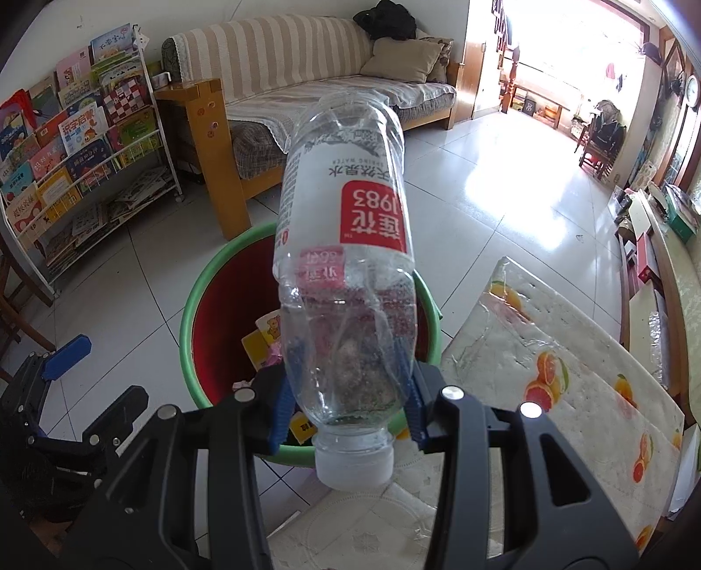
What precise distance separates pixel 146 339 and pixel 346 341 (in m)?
0.90

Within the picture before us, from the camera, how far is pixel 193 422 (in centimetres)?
6.5

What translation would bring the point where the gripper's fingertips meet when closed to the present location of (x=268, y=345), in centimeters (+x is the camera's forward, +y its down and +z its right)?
(15.6, 4.2, -9.0)

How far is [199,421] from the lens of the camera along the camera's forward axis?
6.7 cm

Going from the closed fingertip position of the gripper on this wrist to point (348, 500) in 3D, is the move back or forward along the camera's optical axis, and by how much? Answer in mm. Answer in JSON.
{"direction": "forward", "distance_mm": 24}

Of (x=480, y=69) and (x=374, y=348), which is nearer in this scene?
(x=374, y=348)

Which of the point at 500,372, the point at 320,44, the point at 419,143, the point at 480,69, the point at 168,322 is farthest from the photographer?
the point at 480,69

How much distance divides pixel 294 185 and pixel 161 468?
10.4cm

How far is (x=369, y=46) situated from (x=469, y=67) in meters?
0.86

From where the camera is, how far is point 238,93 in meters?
1.05

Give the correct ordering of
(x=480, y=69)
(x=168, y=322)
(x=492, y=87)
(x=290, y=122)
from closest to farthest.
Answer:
(x=168, y=322), (x=290, y=122), (x=480, y=69), (x=492, y=87)

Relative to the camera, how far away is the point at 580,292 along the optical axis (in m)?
0.84

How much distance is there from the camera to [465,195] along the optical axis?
47.70 inches

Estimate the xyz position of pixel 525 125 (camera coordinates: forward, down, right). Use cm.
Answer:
(247.6, -189.5, 223.1)

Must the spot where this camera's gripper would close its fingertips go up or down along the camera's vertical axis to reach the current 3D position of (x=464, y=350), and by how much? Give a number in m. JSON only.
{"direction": "down", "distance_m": 0.037}

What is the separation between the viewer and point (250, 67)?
3.259ft

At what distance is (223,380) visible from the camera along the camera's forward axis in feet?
0.83

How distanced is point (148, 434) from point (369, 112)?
0.489 ft

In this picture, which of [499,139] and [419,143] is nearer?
[419,143]

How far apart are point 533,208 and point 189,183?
191.9cm

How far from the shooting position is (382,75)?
143.0cm

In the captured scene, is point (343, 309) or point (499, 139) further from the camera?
point (499, 139)

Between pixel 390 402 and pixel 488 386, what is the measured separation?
0.627 feet

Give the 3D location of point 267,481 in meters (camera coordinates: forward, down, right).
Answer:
(0.468, 0.479, -0.188)

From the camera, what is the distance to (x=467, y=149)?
63.79 inches

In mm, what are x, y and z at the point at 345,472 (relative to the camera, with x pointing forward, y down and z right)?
(75, 69, -1)

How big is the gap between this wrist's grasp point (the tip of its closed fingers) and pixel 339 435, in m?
0.05
